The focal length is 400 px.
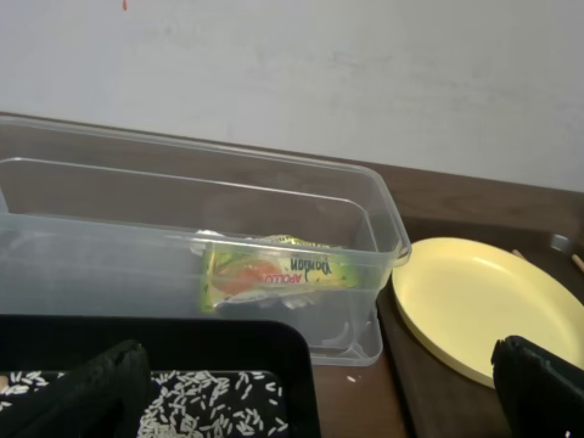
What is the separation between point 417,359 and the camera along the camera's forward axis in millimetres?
296

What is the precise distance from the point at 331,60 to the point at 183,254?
0.398 metres

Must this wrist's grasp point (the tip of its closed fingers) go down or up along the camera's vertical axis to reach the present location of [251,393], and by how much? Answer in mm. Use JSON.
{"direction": "down", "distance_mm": 79}

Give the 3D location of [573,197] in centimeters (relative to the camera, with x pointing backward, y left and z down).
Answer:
(-61.7, -46.5, -3.5)

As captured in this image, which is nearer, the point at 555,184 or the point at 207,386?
the point at 207,386

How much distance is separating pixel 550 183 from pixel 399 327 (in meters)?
0.491

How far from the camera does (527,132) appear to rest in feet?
1.925

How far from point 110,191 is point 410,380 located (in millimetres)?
288

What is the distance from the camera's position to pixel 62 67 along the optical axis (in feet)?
1.763

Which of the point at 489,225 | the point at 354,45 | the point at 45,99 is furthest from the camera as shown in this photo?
the point at 45,99

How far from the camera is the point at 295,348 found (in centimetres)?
25.4

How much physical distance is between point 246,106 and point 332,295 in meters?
0.382

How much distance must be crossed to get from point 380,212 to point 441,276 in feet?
0.434

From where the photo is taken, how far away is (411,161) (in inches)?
24.07

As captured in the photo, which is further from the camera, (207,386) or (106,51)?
(106,51)

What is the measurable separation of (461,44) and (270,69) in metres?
0.263

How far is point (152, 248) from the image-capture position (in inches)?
9.09

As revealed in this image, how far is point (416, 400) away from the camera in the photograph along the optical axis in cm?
26.8

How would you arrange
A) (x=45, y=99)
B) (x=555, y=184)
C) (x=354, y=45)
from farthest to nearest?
(x=555, y=184), (x=45, y=99), (x=354, y=45)

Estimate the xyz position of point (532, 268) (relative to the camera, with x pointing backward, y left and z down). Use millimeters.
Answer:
(-389, -248, 51)

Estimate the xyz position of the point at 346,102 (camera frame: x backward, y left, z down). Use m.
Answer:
(-0.563, -0.078, -0.166)

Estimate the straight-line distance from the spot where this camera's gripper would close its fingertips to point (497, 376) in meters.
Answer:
0.042

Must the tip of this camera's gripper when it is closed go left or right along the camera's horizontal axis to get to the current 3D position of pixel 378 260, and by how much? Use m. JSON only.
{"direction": "right", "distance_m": 0.047}

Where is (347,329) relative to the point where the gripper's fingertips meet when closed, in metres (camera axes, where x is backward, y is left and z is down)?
(-0.188, -0.035, 0.046)

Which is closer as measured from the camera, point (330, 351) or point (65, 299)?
point (65, 299)

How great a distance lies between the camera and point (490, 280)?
1.281 ft

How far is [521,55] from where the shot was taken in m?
0.529
